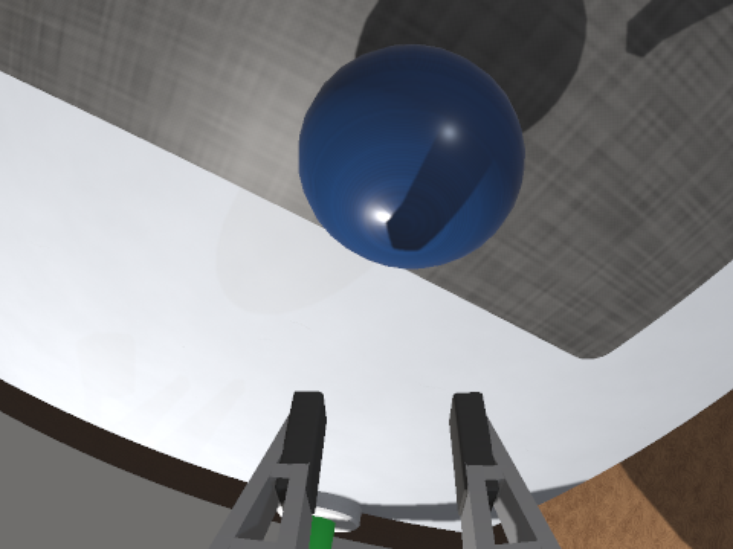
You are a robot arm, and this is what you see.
From the camera, how far is the ball at (411, 156)?
A: 6 cm B: 10 cm
=> B
What's the camera's distance to the spot at pixel (34, 275)?
A: 26 cm B: 46 cm
=> A
Could you estimate how far the spot at pixel (394, 153) is from the camera?
A: 3 cm B: 5 cm C: 10 cm
=> C
